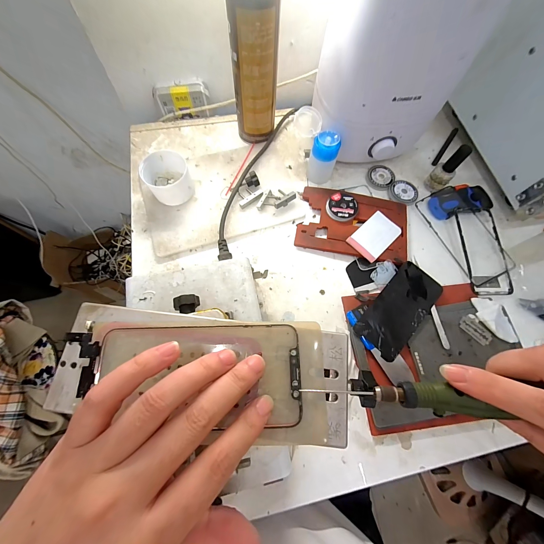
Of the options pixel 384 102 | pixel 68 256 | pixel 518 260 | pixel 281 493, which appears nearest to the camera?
pixel 281 493

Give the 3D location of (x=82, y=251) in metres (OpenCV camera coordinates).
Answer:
(-0.771, -0.083, 1.009)

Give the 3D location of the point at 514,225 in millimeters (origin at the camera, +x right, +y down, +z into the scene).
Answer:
(394, -75, 403)

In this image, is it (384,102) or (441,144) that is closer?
(384,102)

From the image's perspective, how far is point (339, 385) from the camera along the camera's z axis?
17.6cm

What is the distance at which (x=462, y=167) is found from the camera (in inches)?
17.72

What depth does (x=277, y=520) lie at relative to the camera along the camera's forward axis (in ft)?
0.92

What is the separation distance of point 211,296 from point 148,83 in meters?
0.40

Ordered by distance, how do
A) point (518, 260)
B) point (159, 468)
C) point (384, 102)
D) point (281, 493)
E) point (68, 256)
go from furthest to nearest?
point (68, 256), point (518, 260), point (384, 102), point (281, 493), point (159, 468)

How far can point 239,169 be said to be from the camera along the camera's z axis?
0.42 meters

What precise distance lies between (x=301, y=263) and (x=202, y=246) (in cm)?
15.2

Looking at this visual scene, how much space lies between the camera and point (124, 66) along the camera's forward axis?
392 millimetres

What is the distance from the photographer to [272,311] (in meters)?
0.35

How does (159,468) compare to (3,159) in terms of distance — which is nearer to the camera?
(159,468)

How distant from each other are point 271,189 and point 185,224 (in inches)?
5.73

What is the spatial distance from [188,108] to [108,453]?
505 millimetres

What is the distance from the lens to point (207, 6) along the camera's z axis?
34.7 centimetres

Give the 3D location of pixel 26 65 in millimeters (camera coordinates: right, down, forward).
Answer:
(-478, -402, 483)

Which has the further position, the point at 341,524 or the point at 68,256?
the point at 68,256

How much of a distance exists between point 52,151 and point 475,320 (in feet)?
3.21

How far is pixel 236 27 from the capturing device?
0.29 m

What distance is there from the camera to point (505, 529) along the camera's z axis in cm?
76.4

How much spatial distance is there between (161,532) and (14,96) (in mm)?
821
